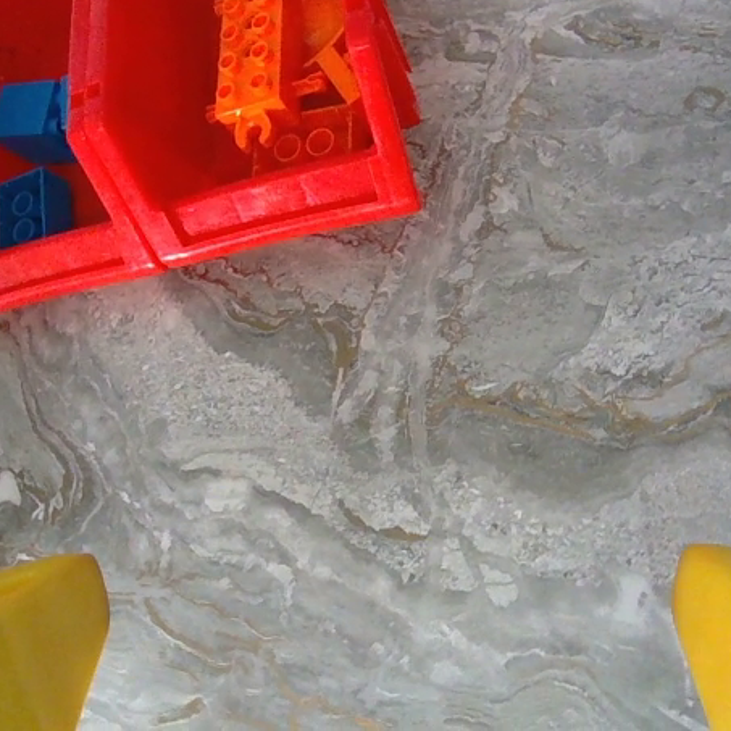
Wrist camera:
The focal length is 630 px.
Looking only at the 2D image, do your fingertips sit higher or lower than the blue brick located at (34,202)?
lower
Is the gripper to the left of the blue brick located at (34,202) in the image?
nope
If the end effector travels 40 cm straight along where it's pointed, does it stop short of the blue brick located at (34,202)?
nope
